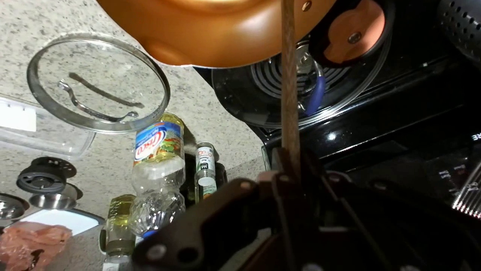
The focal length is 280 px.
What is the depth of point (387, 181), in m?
0.123
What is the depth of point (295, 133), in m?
0.163
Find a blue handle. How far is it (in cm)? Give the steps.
Location: (318, 92)
Edges: (310, 115), (323, 76)
Apparent span = sqrt((323 - 310)^2 + (115 - 76)^2) = 41 px
Physical span ≈ 6.5 cm
Depth = focal length * physical span / apparent span = 280 * 6.5 / 41 = 44.4 cm
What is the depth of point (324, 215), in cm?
12.6
